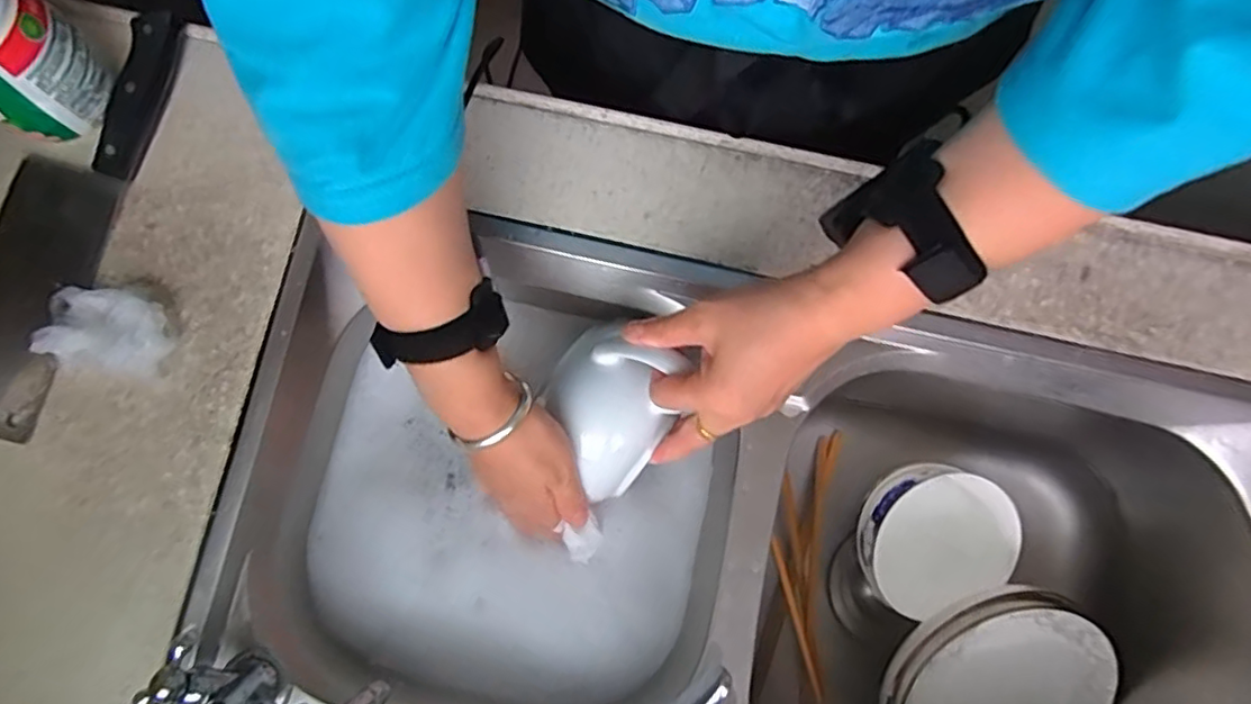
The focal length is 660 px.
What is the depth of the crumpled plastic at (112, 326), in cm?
41.9
